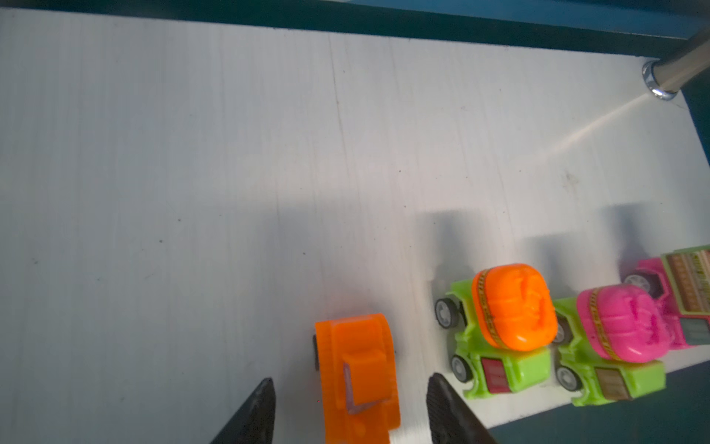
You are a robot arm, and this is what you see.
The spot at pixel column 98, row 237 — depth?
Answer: 96 millimetres, roughly.
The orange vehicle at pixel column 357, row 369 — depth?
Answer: 76 millimetres, roughly.
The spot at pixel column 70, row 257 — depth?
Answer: 93 millimetres, roughly.
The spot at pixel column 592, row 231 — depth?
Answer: 141 millimetres, roughly.
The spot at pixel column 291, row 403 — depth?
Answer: 98 millimetres, roughly.
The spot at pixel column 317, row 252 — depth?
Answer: 110 millimetres, roughly.
